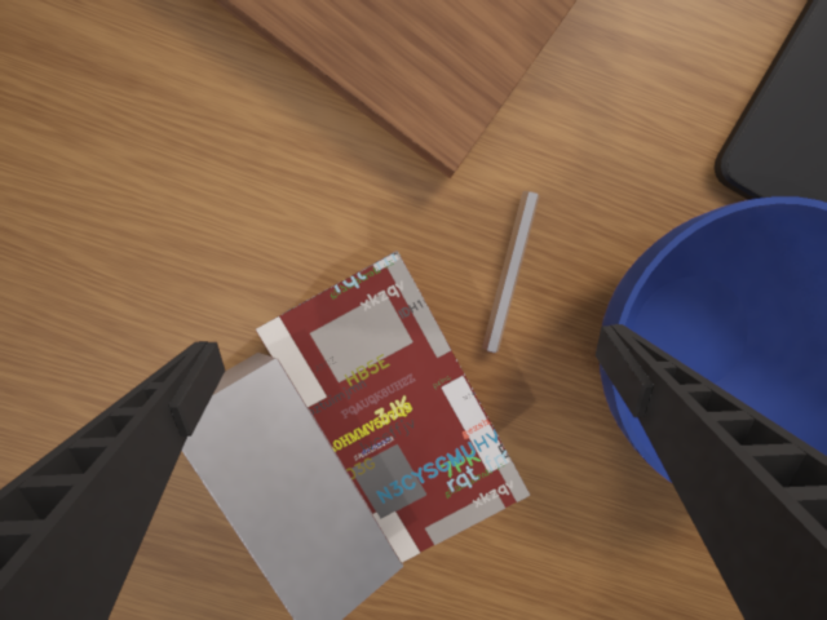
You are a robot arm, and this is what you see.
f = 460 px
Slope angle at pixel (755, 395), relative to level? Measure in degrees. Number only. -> 42
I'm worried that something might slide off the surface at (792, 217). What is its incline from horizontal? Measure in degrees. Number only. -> 76
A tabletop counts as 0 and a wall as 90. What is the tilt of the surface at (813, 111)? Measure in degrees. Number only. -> 0
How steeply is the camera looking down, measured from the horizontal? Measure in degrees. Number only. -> 82
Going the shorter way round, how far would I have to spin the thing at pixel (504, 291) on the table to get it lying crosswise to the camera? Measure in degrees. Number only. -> 77
